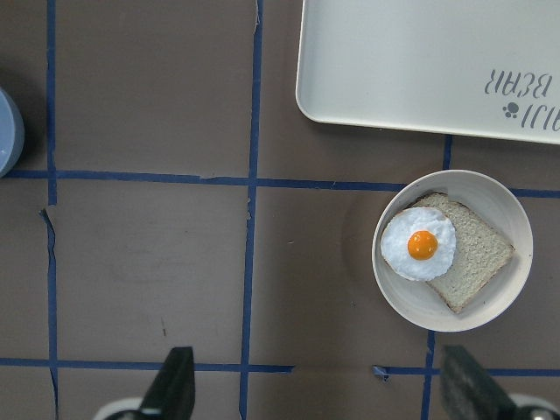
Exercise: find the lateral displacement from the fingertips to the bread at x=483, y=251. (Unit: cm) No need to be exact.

Right: 24 cm.

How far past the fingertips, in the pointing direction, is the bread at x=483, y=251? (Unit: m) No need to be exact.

About 0.34 m.

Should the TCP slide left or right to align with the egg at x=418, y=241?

Right.

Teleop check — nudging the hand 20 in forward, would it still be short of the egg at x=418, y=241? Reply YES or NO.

NO.

